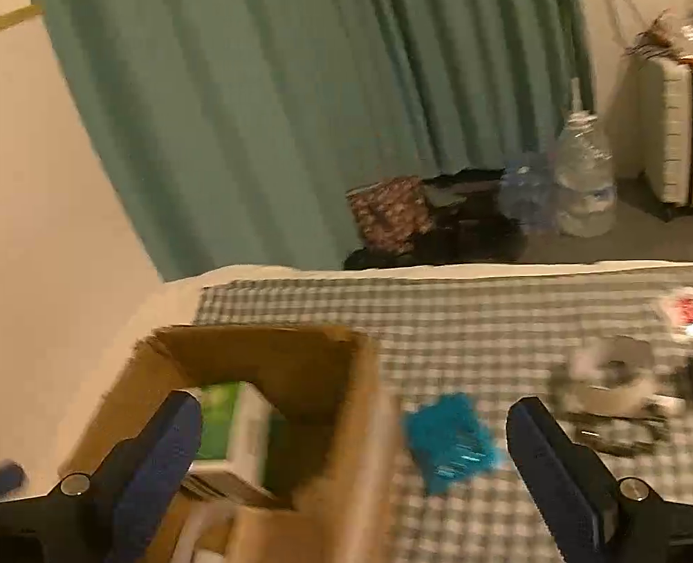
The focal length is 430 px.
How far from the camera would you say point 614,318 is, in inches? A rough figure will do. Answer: 15 inches
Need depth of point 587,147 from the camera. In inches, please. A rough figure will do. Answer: 48 inches
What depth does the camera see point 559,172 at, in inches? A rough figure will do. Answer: 53 inches
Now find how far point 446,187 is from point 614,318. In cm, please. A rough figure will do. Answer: 176 centimeters
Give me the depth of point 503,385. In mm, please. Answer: 377 millimeters
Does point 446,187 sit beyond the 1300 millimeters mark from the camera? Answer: yes
